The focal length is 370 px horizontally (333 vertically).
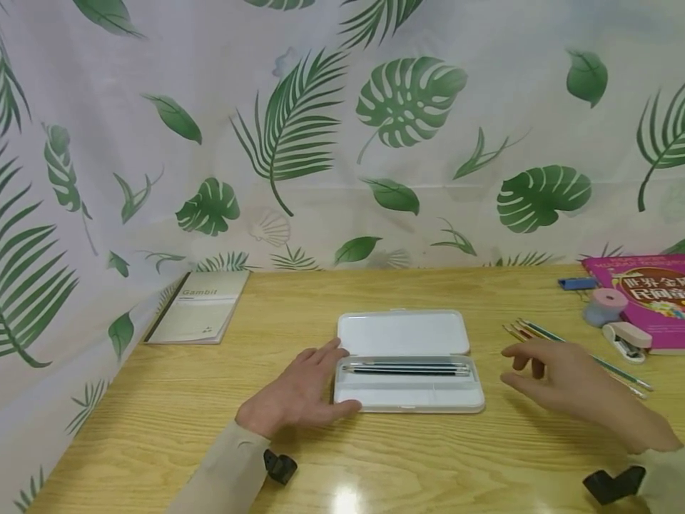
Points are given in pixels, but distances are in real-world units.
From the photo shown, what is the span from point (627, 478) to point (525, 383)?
12.2 cm

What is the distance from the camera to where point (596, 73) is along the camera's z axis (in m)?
0.479

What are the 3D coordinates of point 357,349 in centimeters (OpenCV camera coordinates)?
(2.3, 16.0, 57.4)

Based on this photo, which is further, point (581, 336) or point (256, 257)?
point (256, 257)

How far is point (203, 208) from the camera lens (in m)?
0.684

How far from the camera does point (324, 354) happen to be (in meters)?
0.533

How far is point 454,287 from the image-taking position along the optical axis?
705 mm

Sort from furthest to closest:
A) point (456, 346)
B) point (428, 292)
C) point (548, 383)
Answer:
point (428, 292)
point (456, 346)
point (548, 383)

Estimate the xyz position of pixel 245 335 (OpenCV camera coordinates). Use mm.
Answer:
(-172, 153, 643)

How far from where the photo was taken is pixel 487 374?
530 millimetres

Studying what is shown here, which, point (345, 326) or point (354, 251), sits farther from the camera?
point (354, 251)

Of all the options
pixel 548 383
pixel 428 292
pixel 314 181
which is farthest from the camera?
pixel 428 292

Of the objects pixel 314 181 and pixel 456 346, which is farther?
pixel 314 181

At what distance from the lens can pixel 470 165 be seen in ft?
1.893

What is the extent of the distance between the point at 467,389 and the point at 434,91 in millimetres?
452

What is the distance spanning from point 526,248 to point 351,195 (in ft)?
1.156

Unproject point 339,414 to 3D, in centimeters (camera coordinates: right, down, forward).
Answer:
(-0.4, 21.6, 45.9)

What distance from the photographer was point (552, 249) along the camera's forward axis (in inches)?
27.91

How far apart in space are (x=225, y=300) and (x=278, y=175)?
0.298 m

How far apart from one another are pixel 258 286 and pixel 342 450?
0.391m

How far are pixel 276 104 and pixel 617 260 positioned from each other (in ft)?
2.187

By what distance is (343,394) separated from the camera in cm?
52.2

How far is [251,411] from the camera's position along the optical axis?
16.84 inches
